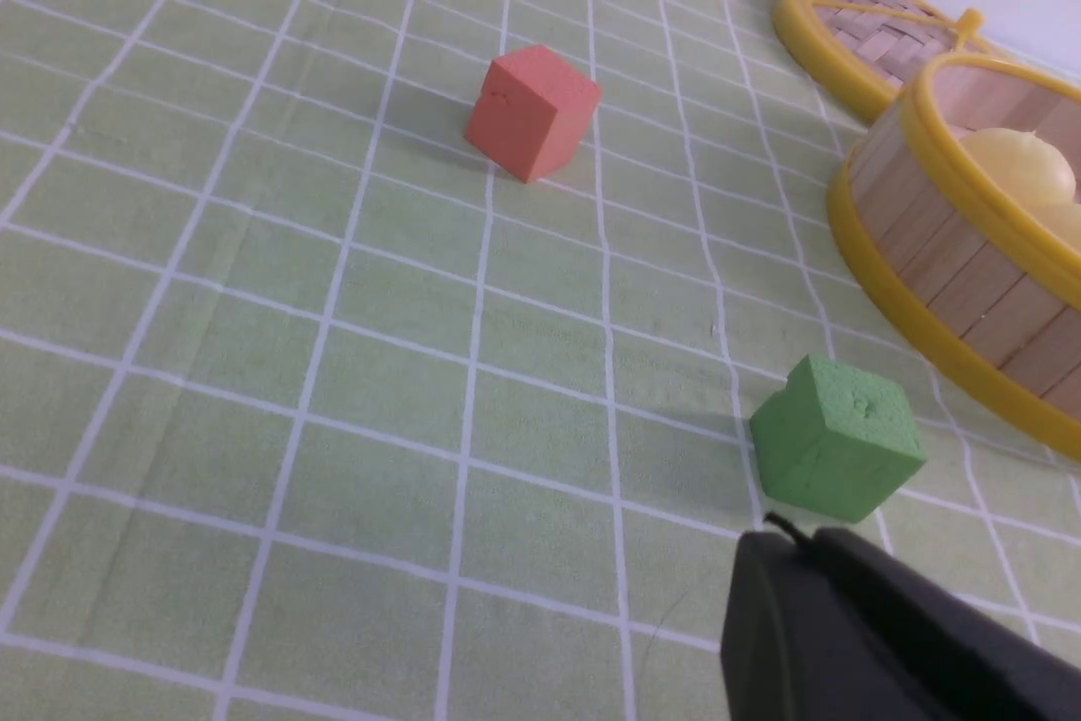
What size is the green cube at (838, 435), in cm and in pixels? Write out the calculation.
Real size ≈ 4.8 cm
Edges: (812, 512), (861, 370)
Apparent size = √((861 - 812)² + (512 - 370)²) = 150 px
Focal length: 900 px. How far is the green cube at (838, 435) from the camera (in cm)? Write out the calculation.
Distance from the camera = focal length · real size / apparent size = 900 · 4.8 / 150 = 28.8 cm
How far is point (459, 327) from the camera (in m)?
0.29
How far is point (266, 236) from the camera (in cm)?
29.2
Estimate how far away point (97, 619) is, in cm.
19.4
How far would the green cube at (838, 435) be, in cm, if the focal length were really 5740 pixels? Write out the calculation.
Distance from the camera = focal length · real size / apparent size = 5740 · 4.8 / 150 = 183.7 cm
